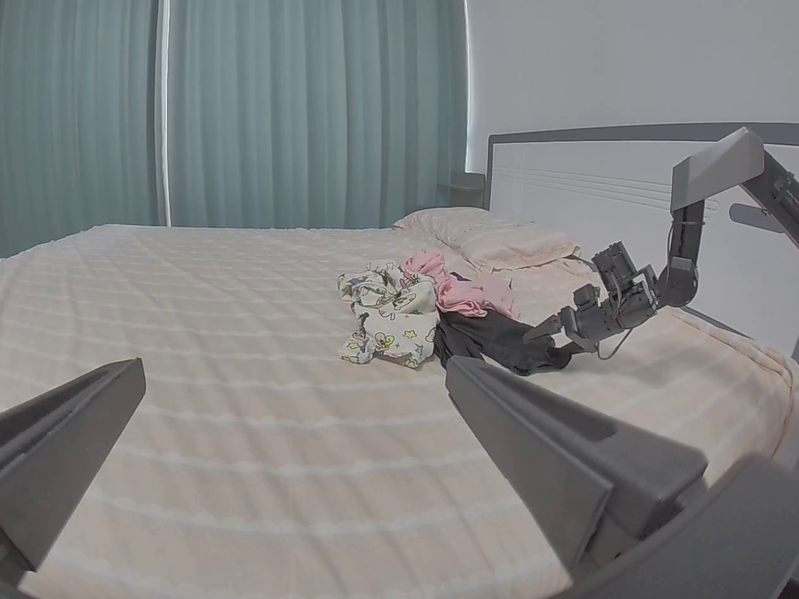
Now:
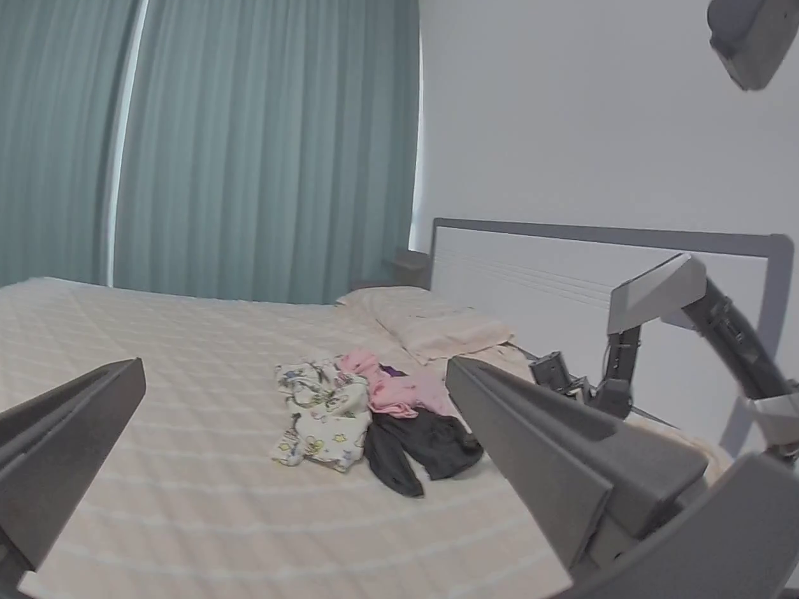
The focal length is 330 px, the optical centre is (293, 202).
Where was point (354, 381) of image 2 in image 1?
[421, 280]
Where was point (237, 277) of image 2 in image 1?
[293, 208]
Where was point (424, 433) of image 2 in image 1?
[493, 333]
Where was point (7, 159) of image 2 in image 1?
[57, 122]
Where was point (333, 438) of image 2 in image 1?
[403, 334]
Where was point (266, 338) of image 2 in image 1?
[326, 256]
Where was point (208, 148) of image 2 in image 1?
[252, 84]
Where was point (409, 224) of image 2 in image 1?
[464, 146]
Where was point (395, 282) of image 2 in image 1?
[453, 204]
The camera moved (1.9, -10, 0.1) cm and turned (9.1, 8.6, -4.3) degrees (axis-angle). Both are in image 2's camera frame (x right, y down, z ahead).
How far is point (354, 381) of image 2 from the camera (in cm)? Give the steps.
Match in image 1: (421, 280)
Lens distortion: too large to triangulate
Estimated depth: about 63.7 cm
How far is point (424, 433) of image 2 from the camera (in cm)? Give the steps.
Match in image 1: (493, 333)
Lens distortion: too large to triangulate
Estimated depth: about 54.4 cm
